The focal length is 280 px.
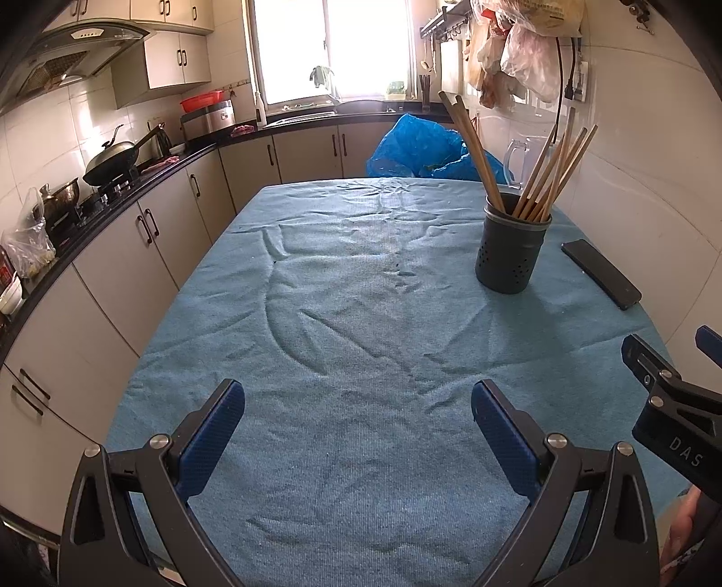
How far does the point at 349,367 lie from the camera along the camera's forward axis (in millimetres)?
245

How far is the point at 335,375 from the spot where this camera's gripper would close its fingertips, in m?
0.114

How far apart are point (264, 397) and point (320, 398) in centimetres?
5.0

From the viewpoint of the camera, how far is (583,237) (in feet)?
1.303

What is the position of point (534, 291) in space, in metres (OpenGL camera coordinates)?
(0.224, 0.013, -0.303)

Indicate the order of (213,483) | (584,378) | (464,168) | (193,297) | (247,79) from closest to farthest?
(213,483), (584,378), (193,297), (464,168), (247,79)

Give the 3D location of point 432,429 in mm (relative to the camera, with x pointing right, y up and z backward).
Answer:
(58, -99, -195)

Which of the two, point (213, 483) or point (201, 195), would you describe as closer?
point (213, 483)

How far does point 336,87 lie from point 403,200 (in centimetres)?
156.4

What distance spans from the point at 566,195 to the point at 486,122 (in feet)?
2.160

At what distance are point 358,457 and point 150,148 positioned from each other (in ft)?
6.647

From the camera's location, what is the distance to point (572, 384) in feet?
0.662

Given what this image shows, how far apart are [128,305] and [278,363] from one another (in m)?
0.918

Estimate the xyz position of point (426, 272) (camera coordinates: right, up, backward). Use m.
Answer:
(0.084, 0.037, -0.338)

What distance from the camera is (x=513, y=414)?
8.0 centimetres

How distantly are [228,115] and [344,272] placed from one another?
1.573 m

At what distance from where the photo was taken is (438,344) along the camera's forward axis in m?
0.257

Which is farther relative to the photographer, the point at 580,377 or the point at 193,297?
the point at 193,297

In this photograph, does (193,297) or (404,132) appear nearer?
(193,297)

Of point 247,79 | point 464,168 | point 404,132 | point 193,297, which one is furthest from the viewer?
point 247,79

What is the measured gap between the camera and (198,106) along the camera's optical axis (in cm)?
128.6

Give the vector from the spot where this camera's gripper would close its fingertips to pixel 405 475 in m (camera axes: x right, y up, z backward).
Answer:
(0.034, -0.089, -0.039)

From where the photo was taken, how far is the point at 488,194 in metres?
0.272

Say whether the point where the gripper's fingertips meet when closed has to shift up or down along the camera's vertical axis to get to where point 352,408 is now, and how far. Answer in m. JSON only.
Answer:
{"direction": "down", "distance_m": 0.052}

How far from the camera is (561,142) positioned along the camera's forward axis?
8.62 inches

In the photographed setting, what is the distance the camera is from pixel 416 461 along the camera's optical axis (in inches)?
6.94

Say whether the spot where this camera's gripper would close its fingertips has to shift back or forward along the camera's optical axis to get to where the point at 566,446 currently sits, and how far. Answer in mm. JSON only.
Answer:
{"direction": "back", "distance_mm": 73}
